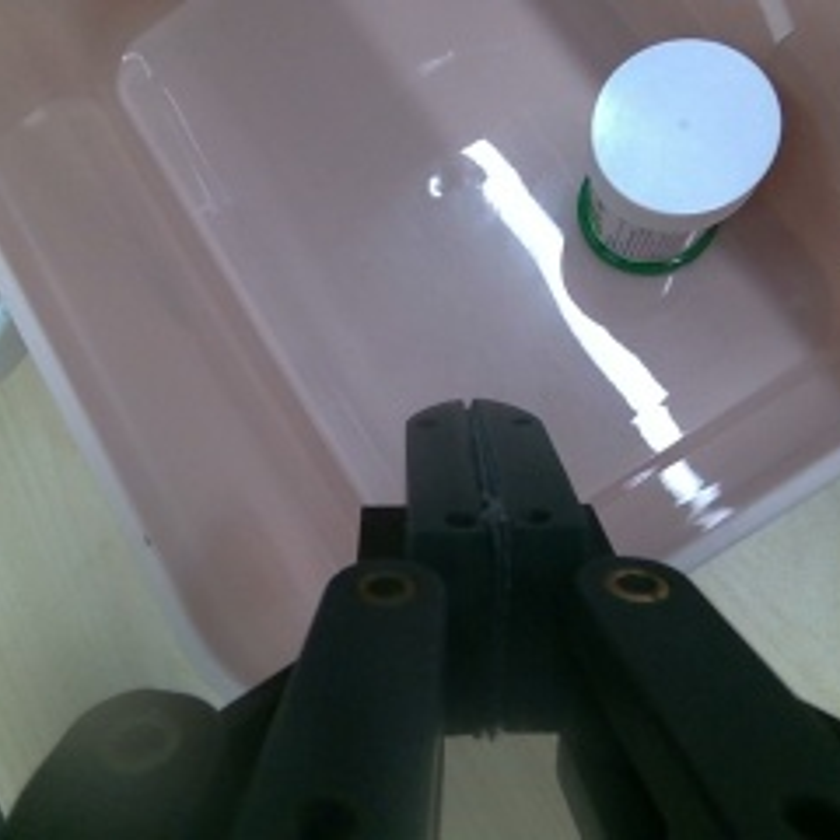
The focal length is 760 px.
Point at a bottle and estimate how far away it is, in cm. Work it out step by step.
Position in the image: (680, 134)
Endpoints: (606, 84), (734, 213)
Span in the image = sqrt((734 - 606)**2 + (213 - 84)**2) = 182 px
Physical span ~ 4.0 cm
Distance = focal length * physical span / span in the image = 760 * 4.0 / 182 = 16.7 cm
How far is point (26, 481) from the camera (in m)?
0.245
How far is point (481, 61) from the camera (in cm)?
23.0
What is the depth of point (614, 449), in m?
0.216
